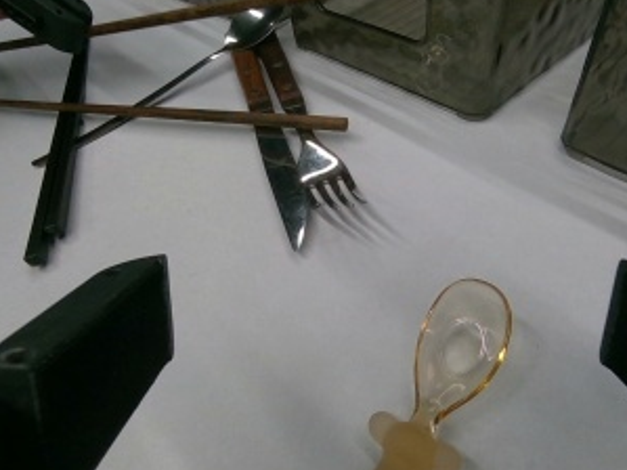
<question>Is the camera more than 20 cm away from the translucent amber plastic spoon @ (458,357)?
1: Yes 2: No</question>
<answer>2</answer>
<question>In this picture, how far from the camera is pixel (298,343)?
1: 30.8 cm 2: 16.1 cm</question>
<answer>2</answer>
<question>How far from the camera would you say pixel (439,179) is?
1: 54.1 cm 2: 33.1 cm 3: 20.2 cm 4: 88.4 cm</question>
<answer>3</answer>
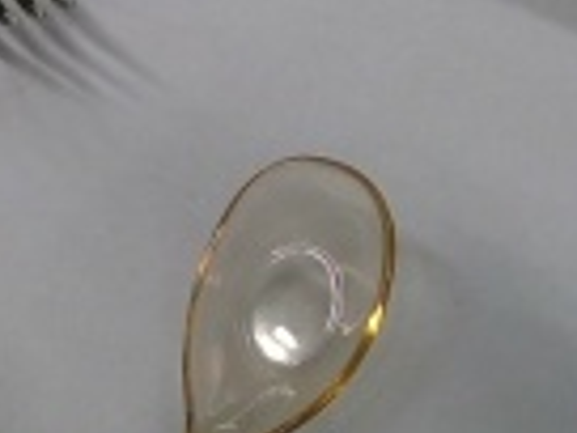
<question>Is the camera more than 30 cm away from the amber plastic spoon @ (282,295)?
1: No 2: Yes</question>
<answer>1</answer>
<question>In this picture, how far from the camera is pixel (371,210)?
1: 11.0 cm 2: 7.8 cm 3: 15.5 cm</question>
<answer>3</answer>
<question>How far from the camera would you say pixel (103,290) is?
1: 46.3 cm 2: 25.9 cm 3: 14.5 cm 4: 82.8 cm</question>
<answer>3</answer>
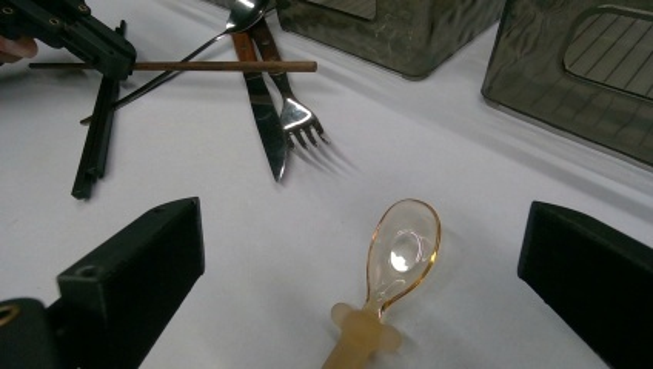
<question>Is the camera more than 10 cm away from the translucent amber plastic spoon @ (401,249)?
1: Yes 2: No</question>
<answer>1</answer>
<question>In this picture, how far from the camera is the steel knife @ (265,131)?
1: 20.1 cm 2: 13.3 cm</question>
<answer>1</answer>
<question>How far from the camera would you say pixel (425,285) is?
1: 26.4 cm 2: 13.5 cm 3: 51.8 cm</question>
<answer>2</answer>
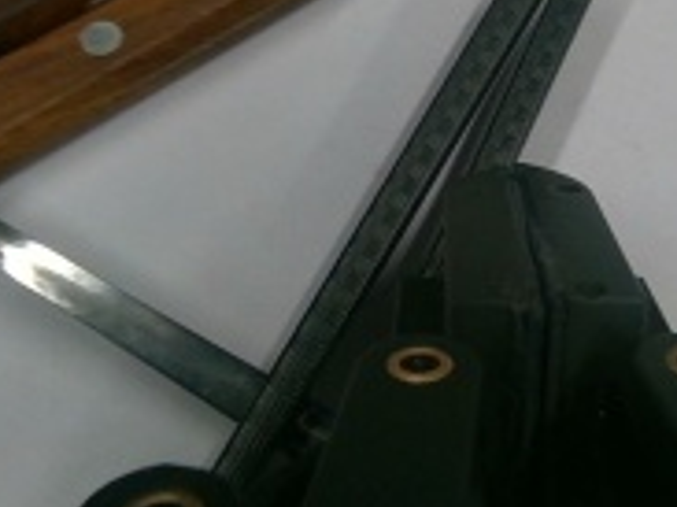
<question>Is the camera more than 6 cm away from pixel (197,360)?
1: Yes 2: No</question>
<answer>1</answer>
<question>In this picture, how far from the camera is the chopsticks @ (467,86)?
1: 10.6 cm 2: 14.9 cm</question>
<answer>1</answer>
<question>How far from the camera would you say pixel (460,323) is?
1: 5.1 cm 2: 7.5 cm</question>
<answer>2</answer>
